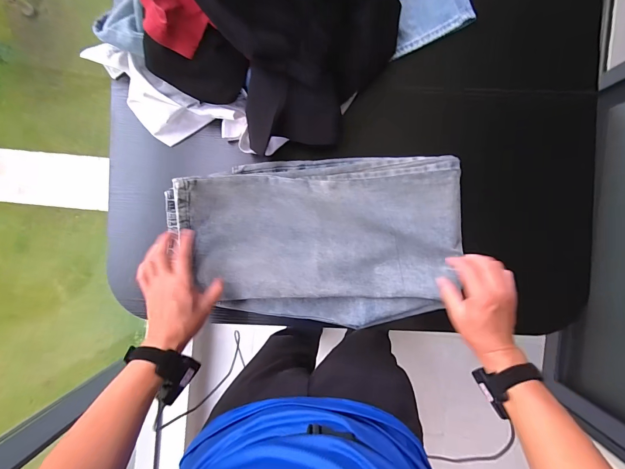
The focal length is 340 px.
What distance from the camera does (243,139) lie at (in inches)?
23.42

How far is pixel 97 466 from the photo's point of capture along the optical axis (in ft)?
1.143

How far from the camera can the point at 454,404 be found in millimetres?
1391

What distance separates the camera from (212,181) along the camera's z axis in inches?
22.60

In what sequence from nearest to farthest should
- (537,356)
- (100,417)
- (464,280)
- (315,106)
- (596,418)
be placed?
(100,417), (464,280), (315,106), (596,418), (537,356)

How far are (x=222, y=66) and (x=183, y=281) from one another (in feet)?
1.072

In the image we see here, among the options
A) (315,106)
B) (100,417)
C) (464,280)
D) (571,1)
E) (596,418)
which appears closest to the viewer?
(100,417)

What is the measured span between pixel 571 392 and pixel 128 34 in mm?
1682

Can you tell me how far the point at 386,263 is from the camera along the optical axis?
617mm

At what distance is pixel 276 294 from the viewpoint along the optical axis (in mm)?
595

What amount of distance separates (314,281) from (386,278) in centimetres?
13.1

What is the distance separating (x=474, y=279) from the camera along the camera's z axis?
0.474 metres

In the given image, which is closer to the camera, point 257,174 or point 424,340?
point 257,174

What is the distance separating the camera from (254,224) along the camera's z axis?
614mm

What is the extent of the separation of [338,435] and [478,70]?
0.755m

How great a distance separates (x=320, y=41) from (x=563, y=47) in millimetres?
485

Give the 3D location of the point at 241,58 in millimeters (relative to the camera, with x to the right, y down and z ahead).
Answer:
(-107, -264, 505)

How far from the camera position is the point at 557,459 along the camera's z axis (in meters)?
0.366

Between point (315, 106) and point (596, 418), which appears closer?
point (315, 106)

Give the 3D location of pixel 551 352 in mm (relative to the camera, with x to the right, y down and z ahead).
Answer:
(963, 475, 1351)

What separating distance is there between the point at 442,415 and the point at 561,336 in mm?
565

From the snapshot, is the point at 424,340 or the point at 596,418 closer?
the point at 596,418

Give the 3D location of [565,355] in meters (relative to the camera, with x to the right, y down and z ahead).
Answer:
(0.965, 0.462, 1.282)
